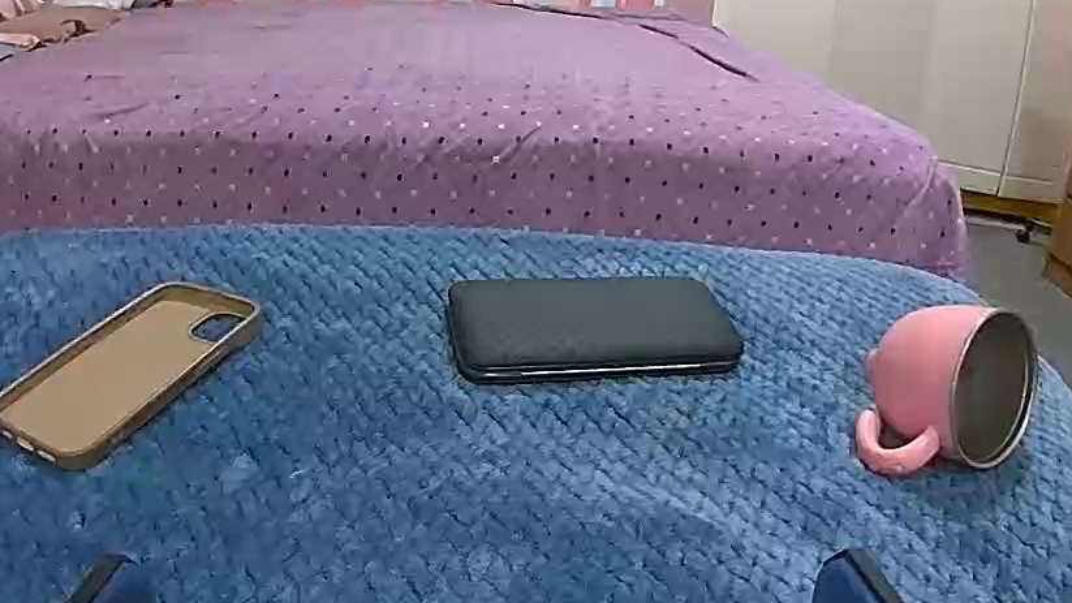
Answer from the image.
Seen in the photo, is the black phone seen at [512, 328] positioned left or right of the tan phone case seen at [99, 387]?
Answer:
right
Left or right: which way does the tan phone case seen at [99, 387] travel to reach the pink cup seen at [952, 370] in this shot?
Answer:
right
